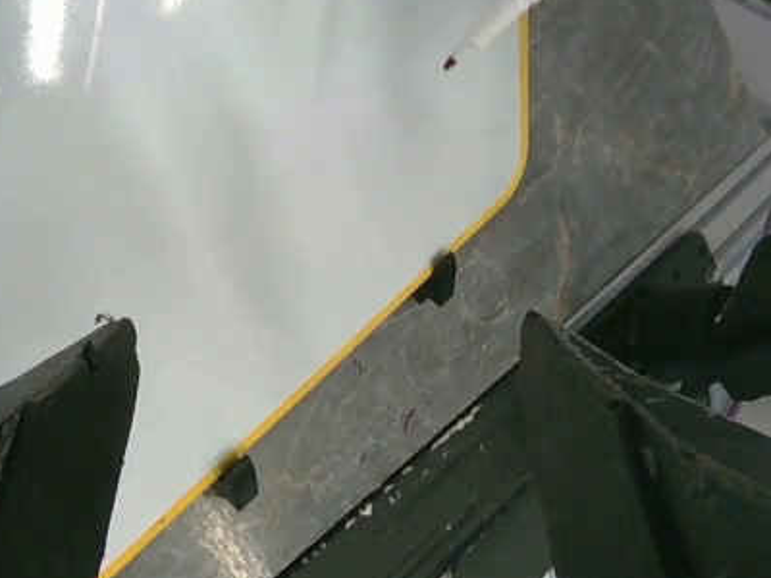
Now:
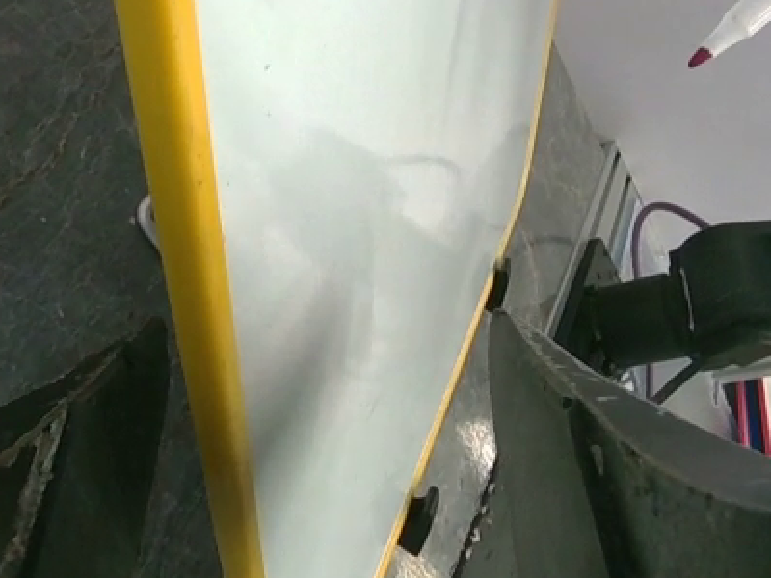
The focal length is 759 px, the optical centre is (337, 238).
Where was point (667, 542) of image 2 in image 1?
on the gripper
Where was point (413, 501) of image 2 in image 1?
[234, 461]
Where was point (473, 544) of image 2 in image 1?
[359, 516]
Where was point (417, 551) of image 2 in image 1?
[240, 507]
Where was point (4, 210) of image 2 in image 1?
out of view
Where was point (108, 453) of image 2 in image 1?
on the gripper
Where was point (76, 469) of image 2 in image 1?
on the gripper
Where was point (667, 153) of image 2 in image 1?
out of view
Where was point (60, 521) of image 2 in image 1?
on the gripper
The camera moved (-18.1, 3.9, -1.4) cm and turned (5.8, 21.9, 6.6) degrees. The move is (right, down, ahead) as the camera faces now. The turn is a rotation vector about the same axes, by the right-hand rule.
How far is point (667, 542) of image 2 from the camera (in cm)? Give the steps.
Same point in image 1: it moves with the camera, so can't triangulate
Depth by eye ~ 7.4 cm
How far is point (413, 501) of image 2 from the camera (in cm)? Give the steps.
Same point in image 1: (234, 461)
Lens distortion: small
Corrected for the turn = (234, 461) rotated by (-5.8, -21.9, -6.6) degrees = (-67, 616)
Disparity in x = -67 - 413 = -480 px
Pixels from centre = -67 - 337 = -404 px
Depth = (focal length * move right - pixels from centre * move ahead) / disparity = (759 * (-18.1) - (-404) * (-1.4)) / (-480) = (-13737.9 - 565.6) / (-480) = -14303.5 / (-480) = 29.8 cm
